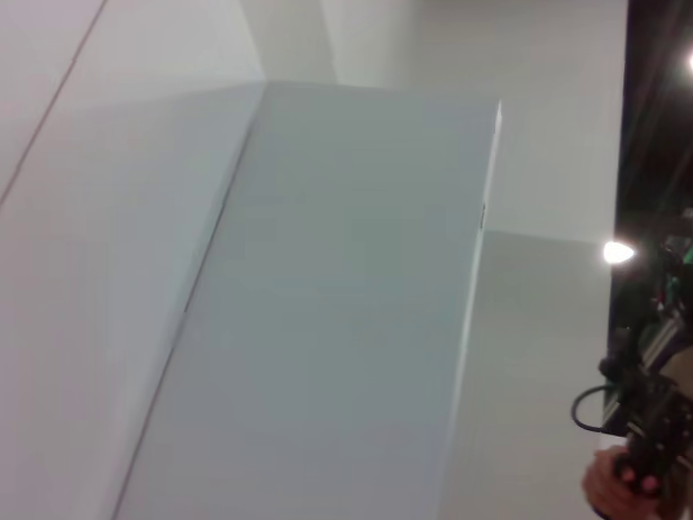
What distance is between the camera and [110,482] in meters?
0.804

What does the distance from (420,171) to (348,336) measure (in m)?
0.267

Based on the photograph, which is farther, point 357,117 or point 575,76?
point 575,76

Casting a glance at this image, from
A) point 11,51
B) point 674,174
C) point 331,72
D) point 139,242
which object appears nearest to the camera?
point 11,51

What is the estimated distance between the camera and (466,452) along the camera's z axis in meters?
1.714

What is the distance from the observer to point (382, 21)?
1977 millimetres

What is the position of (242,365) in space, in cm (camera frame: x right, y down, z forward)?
(-13.3, 13.5, 87.4)

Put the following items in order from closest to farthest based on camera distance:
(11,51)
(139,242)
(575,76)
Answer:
(11,51)
(139,242)
(575,76)

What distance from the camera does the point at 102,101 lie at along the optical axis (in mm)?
701

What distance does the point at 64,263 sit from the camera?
26.66 inches

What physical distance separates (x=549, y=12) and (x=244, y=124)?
1.763 metres

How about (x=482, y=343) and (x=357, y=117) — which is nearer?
(x=357, y=117)

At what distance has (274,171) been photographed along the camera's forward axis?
100.2cm

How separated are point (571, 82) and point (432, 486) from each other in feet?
5.942

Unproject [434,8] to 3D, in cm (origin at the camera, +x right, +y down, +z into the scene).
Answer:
(31.0, -89.2, 244.3)

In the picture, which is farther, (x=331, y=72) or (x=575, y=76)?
(x=575, y=76)

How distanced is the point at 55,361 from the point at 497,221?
1540 mm

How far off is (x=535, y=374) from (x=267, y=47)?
1.098 meters

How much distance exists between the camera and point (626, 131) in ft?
13.243

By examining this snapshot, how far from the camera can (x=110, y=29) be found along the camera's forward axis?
0.701 meters

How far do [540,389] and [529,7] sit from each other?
4.573 feet

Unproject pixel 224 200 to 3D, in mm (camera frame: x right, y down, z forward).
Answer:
(-177, -86, 988)

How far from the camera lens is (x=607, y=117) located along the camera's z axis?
2.183 meters
